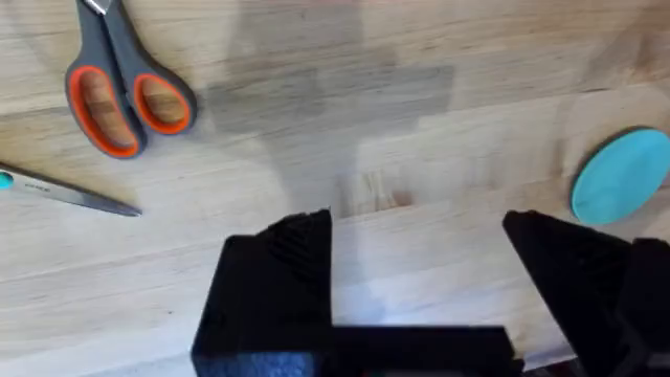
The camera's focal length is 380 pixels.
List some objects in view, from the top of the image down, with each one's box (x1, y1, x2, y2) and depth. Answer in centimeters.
- gray orange scissors: [66, 0, 198, 159]; 24.3 cm
- teal round lid: [571, 129, 670, 225]; 40.5 cm
- teal handled scissors: [0, 163, 141, 217]; 30.1 cm

